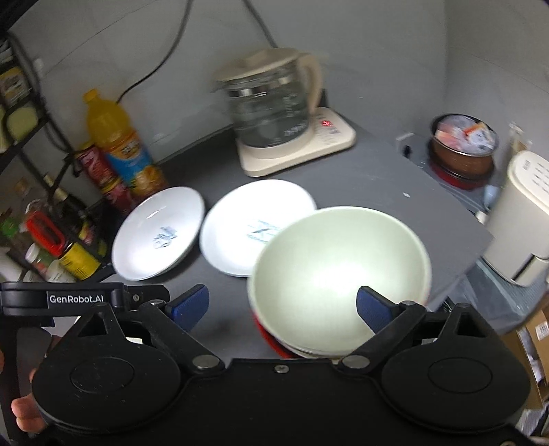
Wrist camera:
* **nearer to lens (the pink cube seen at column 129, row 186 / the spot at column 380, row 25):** Pink cube not visible
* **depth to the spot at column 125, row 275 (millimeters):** 351
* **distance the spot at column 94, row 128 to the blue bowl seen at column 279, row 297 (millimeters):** Blue bowl not found
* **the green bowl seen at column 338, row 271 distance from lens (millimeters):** 259
